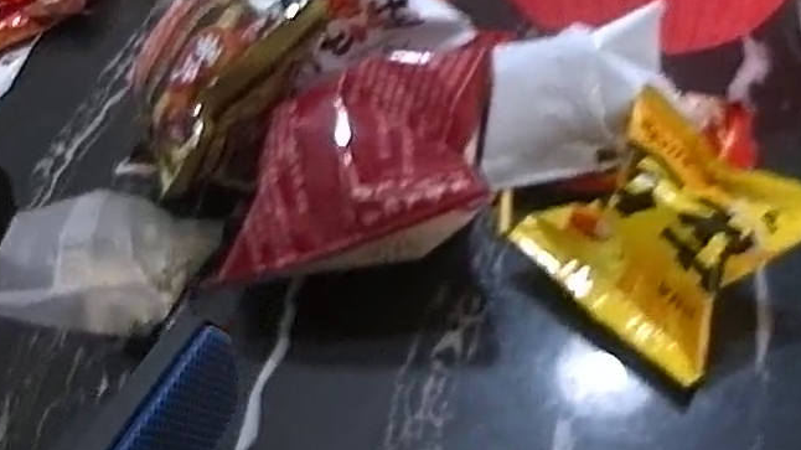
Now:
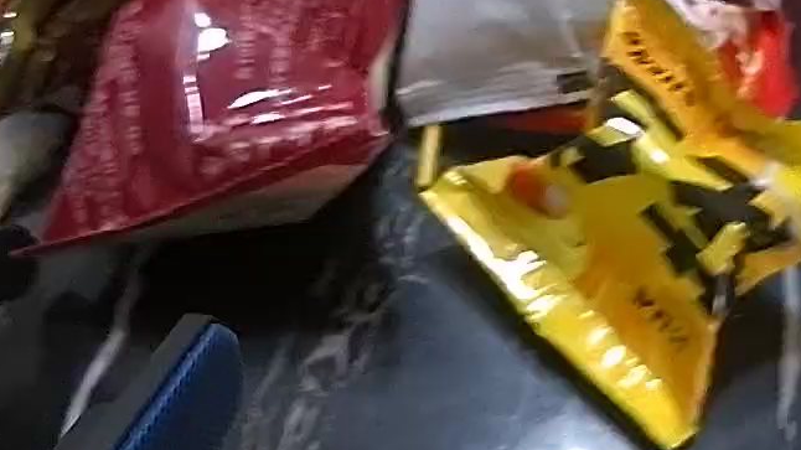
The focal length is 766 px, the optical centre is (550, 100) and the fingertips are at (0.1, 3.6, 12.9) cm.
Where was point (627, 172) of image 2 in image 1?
[650, 207]
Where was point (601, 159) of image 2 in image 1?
[632, 201]
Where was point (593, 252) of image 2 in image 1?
[629, 262]
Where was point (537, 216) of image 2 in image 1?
[591, 241]
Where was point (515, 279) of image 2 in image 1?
[577, 284]
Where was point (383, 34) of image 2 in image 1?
[472, 126]
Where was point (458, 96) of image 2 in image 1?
[525, 167]
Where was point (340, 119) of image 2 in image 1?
[460, 182]
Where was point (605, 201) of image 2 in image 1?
[636, 228]
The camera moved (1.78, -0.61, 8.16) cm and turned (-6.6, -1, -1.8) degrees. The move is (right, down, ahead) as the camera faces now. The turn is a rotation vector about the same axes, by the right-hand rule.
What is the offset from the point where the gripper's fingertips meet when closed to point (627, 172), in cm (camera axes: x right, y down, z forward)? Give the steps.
Same point in image 1: (650, 207)
Lens distortion: small
With the camera's turn undone = (650, 207) rotated by (6.6, 1, 1.8) degrees = (661, 122)
Disparity in y = 122 − 172 = -50 px
Pixels from centre = 122 − 100 = 22 px
Depth = (focal length × move down − pixels from centre × move ahead) ÷ disparity = (766 × (-0.61) − 22 × 8.16) ÷ (-50) = (-467.26 − 179.52) ÷ (-50) = -646.78 ÷ (-50) = 12.9 cm
Right of the camera = (x − centre x) × depth ÷ focal length = (627 − 550) × 12.9 ÷ 766 = 1.3 cm
Down from the camera = (y − centre y) × depth ÷ focal length = (172 − 100) × 12.9 ÷ 766 = 1.2 cm
From the fingertips = (right, down, depth) − fingertips = (1.3, 1.2, 12.9) − (0.1, 3.6, 12.9) = (1.2, -2.4, 0.0) cm
Between the fingers? no
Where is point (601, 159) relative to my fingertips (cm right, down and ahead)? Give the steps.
Same point in image 1: (632, 201)
Lens distortion: small
With the camera's turn undone = (632, 201) rotated by (6.6, 1, 1.8) degrees = (643, 115)
Disparity in y = 115 − 159 = -44 px
Pixels from centre = 115 − 100 = 15 px
Depth = (focal length × move down − pixels from centre × move ahead) ÷ disparity = (766 × (-0.61) − 15 × 8.16) ÷ (-44) = (-467.26 − 122.4) ÷ (-44) = -589.66 ÷ (-44) = 13.4 cm
Right of the camera = (x − centre x) × depth ÷ focal length = (601 − 550) × 13.4 ÷ 766 = 0.9 cm
Down from the camera = (y − centre y) × depth ÷ focal length = (159 − 100) × 13.4 ÷ 766 = 1.0 cm
From the fingertips = (right, down, depth) − fingertips = (0.9, 1.0, 13.4) − (0.1, 3.6, 12.9) = (0.8, -2.6, 0.5) cm
Between the fingers? no
